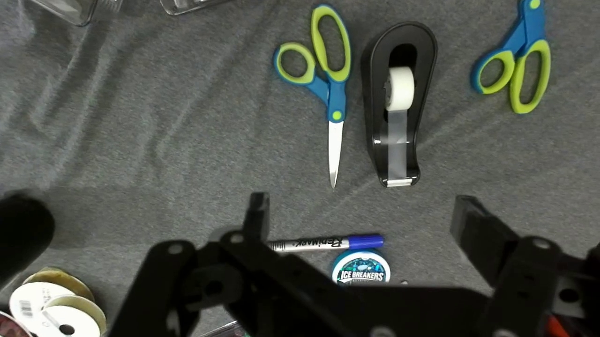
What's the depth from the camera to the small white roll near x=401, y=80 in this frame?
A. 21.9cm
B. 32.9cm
B
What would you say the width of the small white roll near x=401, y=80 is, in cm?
2.7cm
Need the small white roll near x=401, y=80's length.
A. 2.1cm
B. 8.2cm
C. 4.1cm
C
